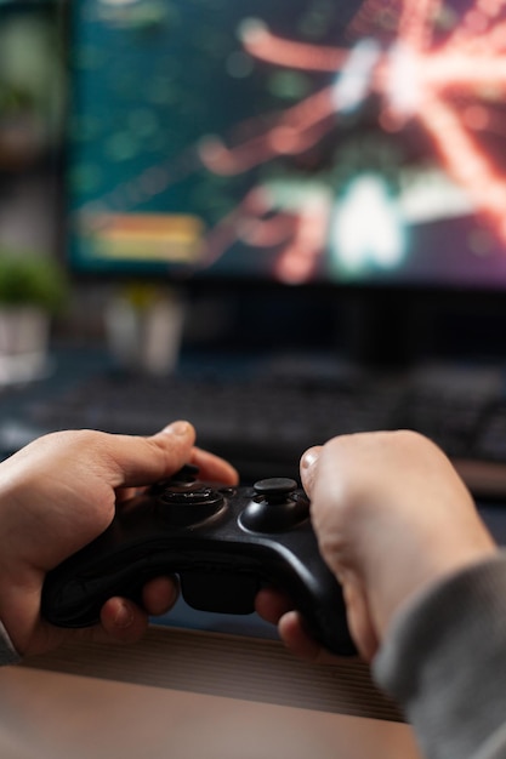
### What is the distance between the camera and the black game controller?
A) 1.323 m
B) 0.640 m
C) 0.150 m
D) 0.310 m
B

